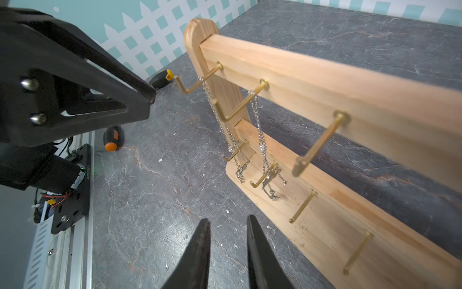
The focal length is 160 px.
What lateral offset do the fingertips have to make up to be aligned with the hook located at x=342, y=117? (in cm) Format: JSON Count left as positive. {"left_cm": -4.7}
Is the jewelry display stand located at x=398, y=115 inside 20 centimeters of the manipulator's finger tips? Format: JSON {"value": true}
